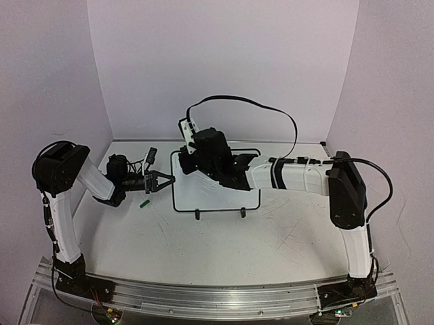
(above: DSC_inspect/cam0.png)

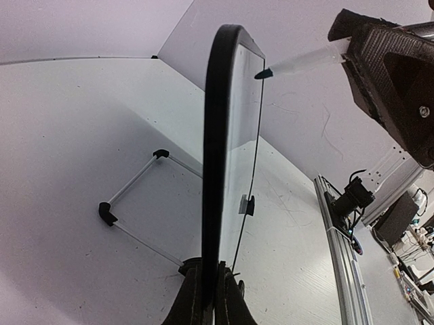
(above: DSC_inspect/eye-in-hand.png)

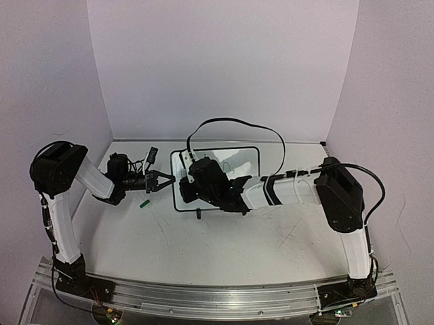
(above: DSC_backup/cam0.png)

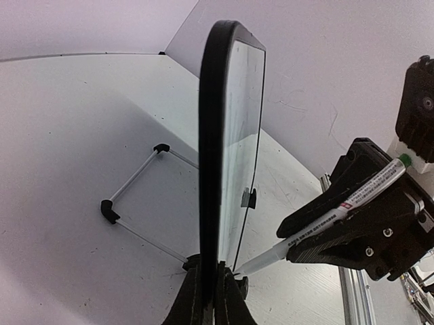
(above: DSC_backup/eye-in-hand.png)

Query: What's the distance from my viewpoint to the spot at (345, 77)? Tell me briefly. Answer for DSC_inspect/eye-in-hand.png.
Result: It's roughly 64.5 cm from the lens.
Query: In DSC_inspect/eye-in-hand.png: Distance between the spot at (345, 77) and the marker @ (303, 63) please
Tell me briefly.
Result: I'd say 73.3 cm.
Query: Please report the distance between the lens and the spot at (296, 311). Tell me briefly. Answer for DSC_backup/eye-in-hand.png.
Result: Around 24.6 cm.
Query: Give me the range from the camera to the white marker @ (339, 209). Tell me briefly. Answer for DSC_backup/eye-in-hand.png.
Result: Around 11.2 cm.
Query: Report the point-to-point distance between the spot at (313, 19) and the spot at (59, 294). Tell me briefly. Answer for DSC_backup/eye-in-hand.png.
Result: About 84.9 cm.
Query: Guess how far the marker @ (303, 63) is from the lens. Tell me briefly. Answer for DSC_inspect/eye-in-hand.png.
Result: Approximately 8.2 cm.
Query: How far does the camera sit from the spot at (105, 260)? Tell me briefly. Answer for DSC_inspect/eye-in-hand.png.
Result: About 17.6 cm from the camera.
